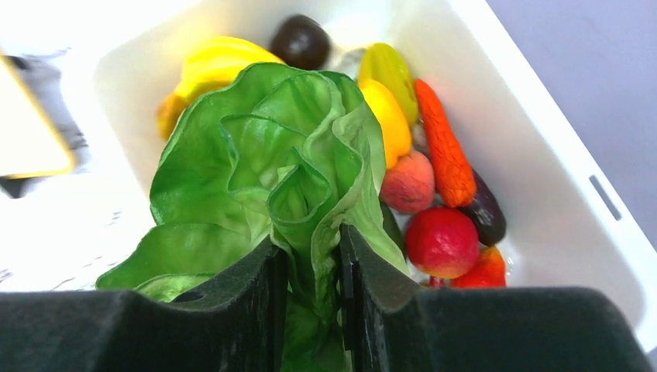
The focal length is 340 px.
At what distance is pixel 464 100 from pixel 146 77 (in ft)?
0.966

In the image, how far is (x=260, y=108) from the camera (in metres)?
0.139

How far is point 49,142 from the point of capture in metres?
0.347

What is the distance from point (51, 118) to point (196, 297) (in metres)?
0.453

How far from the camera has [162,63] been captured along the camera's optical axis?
0.301 m

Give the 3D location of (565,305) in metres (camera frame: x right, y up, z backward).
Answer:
(0.023, -0.012, -0.033)

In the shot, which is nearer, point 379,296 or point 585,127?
point 379,296

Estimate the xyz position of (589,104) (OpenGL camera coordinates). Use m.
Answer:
(0.241, 0.078, -0.308)

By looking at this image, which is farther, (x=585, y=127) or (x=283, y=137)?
(x=585, y=127)

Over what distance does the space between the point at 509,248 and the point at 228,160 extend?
1.114 feet

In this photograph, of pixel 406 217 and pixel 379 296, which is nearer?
pixel 379 296

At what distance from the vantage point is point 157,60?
0.295m

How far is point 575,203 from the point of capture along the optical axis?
0.262 metres

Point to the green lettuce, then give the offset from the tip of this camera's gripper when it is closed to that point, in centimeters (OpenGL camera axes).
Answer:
(271, 163), offset (-1.7, 2.8, 1.7)

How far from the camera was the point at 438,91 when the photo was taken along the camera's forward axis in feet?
1.157

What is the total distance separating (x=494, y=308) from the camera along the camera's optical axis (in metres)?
0.033

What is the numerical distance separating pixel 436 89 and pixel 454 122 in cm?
4.0

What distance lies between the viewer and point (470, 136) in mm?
341
